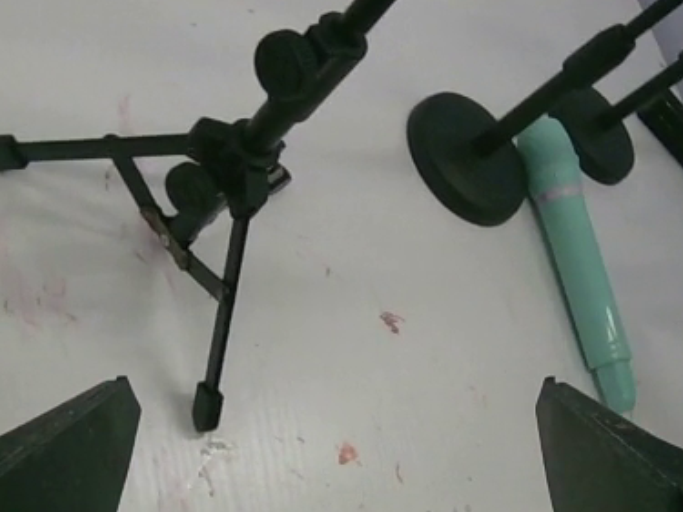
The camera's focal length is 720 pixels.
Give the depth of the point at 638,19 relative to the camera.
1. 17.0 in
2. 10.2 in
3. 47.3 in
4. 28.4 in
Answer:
1. 17.0 in
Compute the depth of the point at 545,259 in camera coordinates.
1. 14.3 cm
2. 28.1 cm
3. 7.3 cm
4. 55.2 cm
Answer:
4. 55.2 cm
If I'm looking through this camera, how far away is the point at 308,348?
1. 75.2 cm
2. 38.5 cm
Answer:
2. 38.5 cm
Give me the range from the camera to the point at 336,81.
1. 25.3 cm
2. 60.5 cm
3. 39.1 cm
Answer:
1. 25.3 cm
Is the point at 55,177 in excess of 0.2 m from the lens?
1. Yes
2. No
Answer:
1. Yes
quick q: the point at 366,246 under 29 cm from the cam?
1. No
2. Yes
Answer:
1. No
